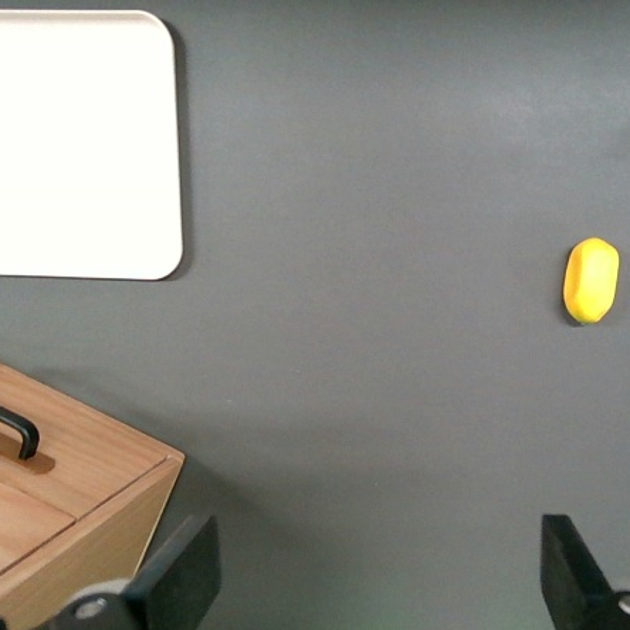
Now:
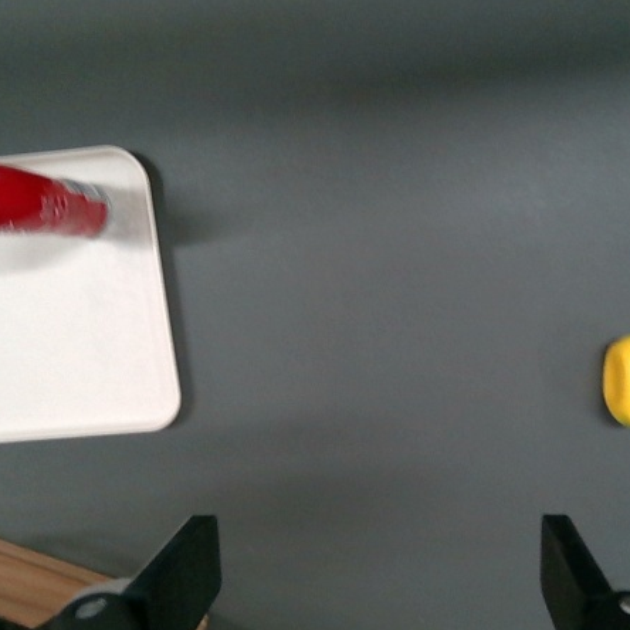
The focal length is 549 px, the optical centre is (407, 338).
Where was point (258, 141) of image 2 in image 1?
[276, 22]
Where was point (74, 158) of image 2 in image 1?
[106, 18]
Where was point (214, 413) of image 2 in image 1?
[211, 271]
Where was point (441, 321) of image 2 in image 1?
[425, 208]
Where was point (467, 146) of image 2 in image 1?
[465, 47]
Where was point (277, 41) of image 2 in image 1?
out of view
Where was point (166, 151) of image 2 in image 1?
[192, 22]
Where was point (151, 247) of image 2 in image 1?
[169, 111]
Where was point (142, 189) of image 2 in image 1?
[167, 55]
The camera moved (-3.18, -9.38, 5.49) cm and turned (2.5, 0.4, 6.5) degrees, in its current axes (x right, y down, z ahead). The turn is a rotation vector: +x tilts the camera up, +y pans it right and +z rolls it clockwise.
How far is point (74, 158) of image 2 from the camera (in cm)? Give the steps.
In image 1: (106, 18)
Lens distortion: small
Corrected for the turn = (106, 18) rotated by (-2.5, -0.4, -6.5) degrees = (76, 83)
Disparity in y = 83 - 158 = -75 px
Pixels from centre = 83 - 338 = -255 px
Depth = (focal length · move down - pixels from centre · move ahead) / disparity = (549 · (-9.38) - (-255) · 5.49) / (-75) = (-5149.62 - (-1399.95)) / (-75) = -3749.67 / (-75) = 50.0 cm
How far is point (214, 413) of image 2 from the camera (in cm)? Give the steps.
In image 1: (211, 271)
Lens distortion: small
Corrected for the turn = (211, 271) rotated by (-2.5, -0.4, -6.5) degrees = (202, 318)
Disparity in y = 318 - 413 = -95 px
Pixels from centre = 318 - 338 = -20 px
Depth = (focal length · move down - pixels from centre · move ahead) / disparity = (549 · (-9.38) - (-20) · 5.49) / (-95) = (-5149.62 - (-109.8)) / (-95) = -5039.82 / (-95) = 53.1 cm
